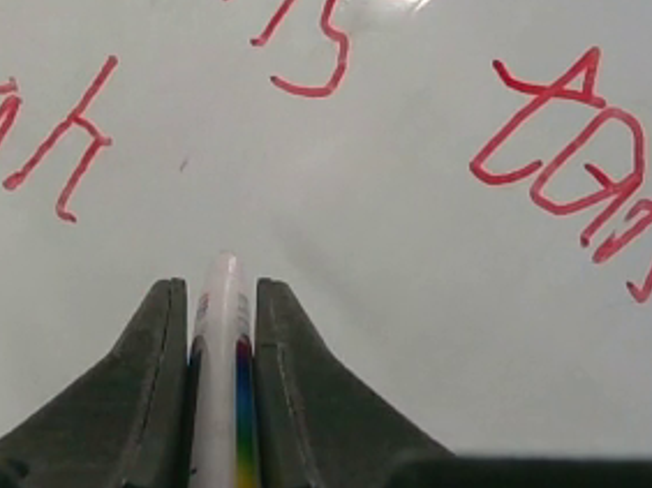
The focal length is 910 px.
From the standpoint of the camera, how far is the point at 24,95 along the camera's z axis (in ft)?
0.800

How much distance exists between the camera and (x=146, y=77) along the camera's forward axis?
23.7 cm

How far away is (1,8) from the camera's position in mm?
237

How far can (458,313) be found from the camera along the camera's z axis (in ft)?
0.791

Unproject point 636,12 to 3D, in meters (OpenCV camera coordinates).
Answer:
(0.072, -0.054, 0.217)

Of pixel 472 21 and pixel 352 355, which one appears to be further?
pixel 352 355

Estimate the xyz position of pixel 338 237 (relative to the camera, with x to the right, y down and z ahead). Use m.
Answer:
(0.003, -0.002, 0.241)

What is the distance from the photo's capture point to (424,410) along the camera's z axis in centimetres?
25.0

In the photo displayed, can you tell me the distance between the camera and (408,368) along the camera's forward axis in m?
0.248

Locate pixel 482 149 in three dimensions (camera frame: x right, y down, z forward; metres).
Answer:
(0.038, -0.024, 0.230)

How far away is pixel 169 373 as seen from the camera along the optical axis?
0.346 ft

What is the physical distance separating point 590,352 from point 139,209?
12.4 centimetres

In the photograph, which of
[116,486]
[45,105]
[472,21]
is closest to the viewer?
[116,486]

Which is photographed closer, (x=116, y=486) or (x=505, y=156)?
(x=116, y=486)

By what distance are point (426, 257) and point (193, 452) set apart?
14.5 centimetres

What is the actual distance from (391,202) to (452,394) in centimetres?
5.4

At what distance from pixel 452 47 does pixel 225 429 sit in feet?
0.474

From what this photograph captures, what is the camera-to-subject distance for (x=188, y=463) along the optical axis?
101 millimetres

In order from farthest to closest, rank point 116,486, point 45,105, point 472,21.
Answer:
1. point 45,105
2. point 472,21
3. point 116,486

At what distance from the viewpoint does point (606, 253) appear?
9.17 inches

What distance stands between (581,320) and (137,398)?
164 millimetres

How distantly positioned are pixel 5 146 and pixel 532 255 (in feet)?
0.479
